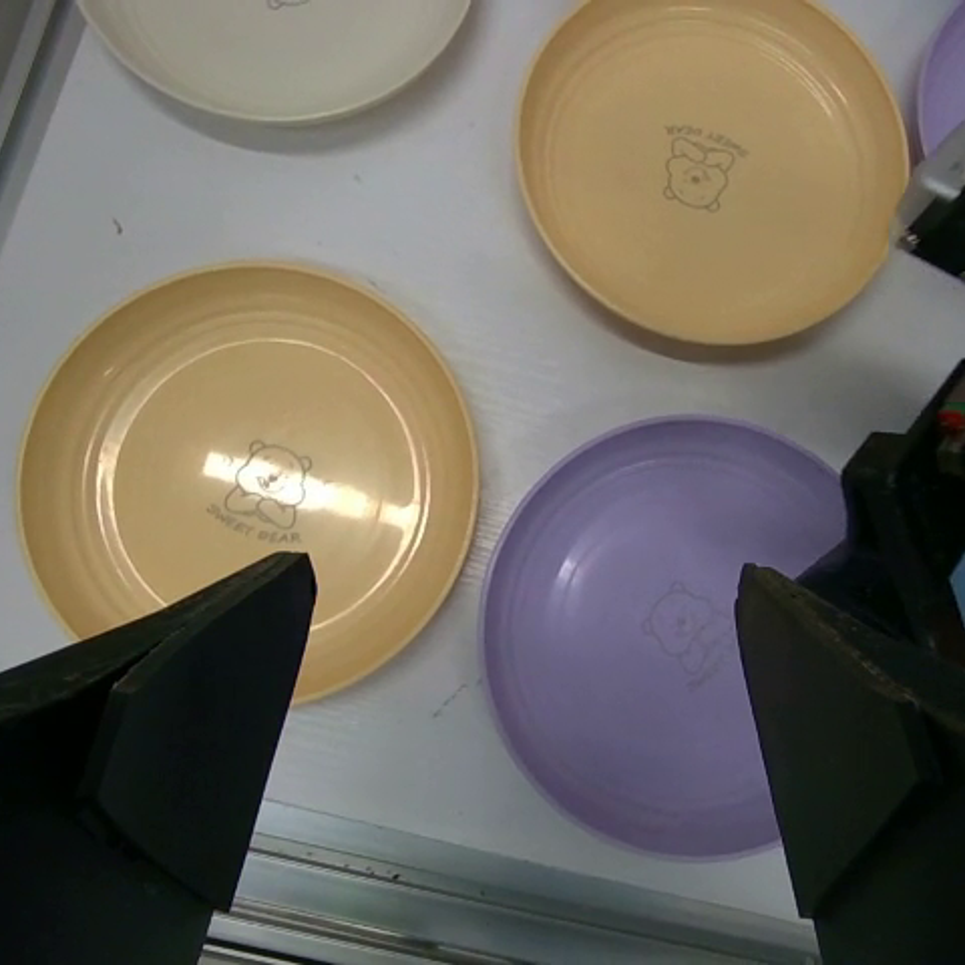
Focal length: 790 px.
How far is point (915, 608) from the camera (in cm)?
25.0
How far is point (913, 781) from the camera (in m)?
0.076
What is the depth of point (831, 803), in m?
0.099
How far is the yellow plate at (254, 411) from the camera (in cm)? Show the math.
Real span: about 19.7 cm
Opposite edges: (38, 406), (472, 534)
Span in pixels = sqrt((472 - 38)^2 + (534 - 406)^2) = 452 px
Depth = focal length * real span / span in pixels = 790 * 19.7 / 452 = 34.4 cm
